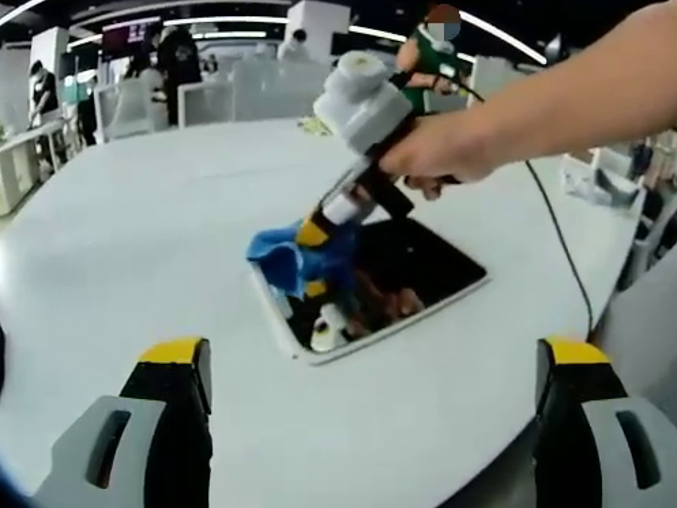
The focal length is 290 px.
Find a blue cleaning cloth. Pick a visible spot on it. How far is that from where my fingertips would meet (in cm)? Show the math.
Where the fingertips would meet: at (360, 326), depth ≈ 12.4 cm
Blue cleaning cloth: at (288, 263), depth ≈ 28.7 cm
Forward = object depth − fingertip depth = 28.7 − 12.4 = 16.3 cm
Right of the fingertips ≈ -7.7 cm
Down from the fingertips ≈ 0.0 cm
Straight-line distance = √(forward² + right² + down²) = √(16.3² + (-7.7)² + 0.0²) = 18.0 cm
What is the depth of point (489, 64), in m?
1.051
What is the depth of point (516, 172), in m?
0.779
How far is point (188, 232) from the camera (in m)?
0.332
